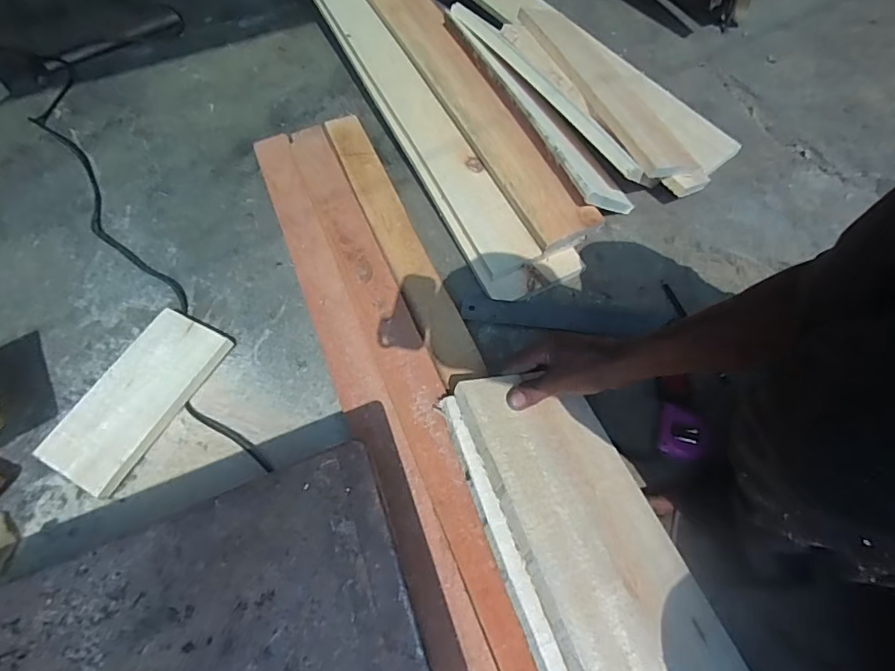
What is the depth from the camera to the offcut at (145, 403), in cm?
65.6
